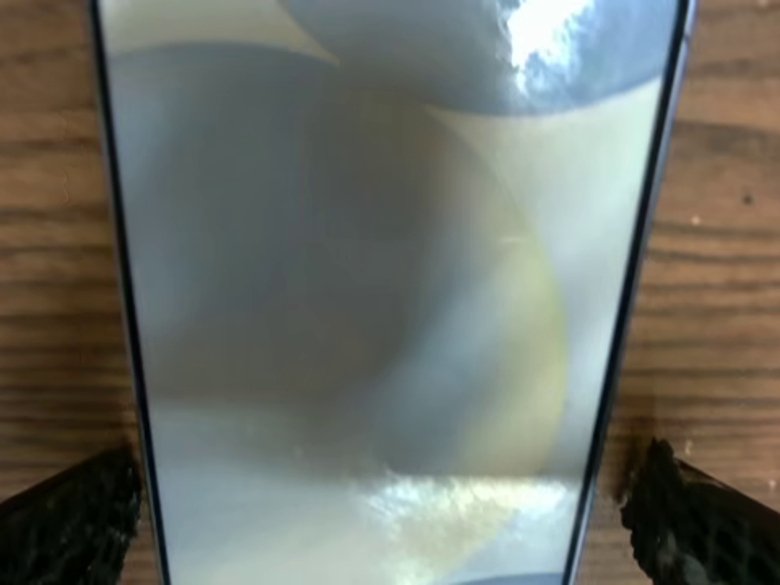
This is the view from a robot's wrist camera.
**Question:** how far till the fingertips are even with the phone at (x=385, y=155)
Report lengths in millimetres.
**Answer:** It's 8 mm.

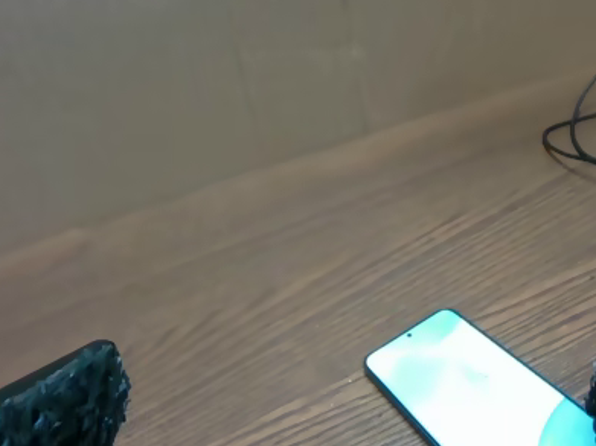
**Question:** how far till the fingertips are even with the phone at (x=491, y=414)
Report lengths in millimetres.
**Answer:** It's 117 mm.

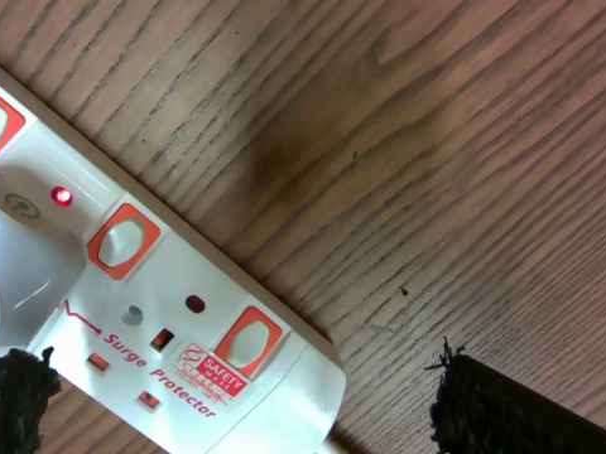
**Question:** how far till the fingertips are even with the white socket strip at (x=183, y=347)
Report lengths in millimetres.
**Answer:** It's 38 mm.

